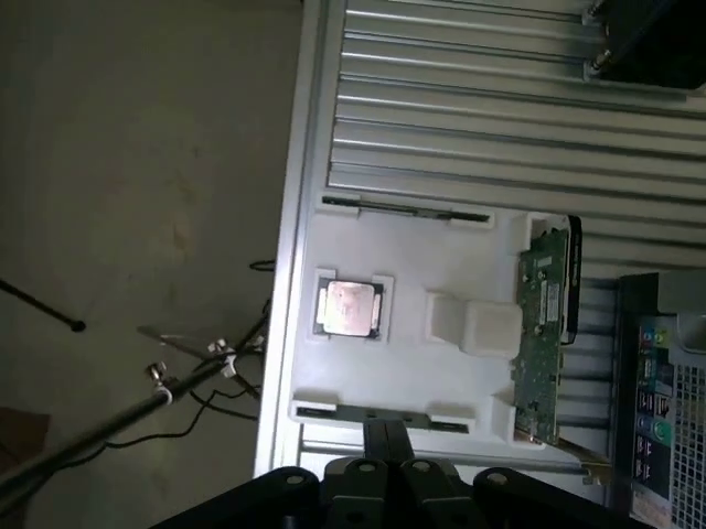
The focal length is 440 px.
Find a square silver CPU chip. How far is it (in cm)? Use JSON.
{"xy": [349, 305], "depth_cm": 34.9}
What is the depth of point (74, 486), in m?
1.20
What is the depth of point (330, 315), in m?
0.35
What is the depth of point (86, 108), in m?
1.28
